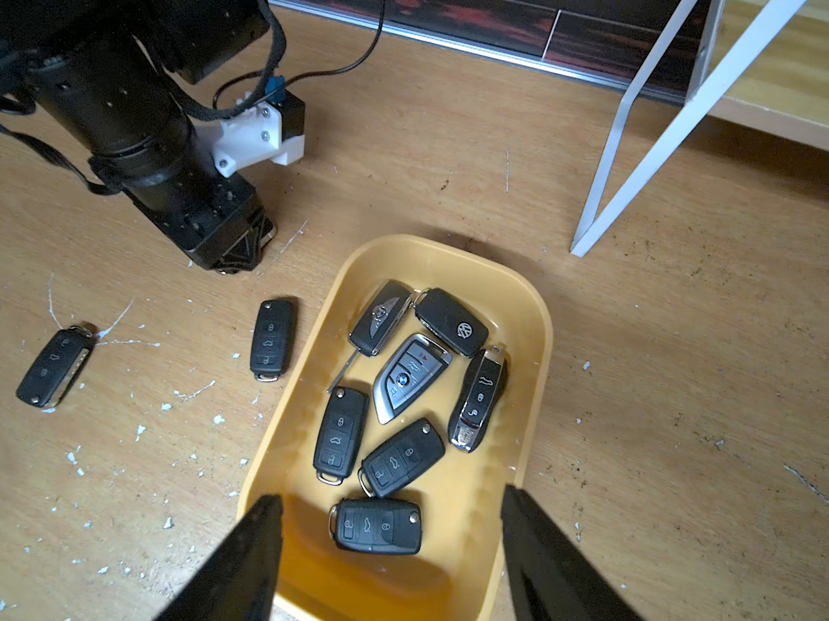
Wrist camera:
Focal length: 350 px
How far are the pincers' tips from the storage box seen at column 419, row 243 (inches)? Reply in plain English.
approx 8.5in
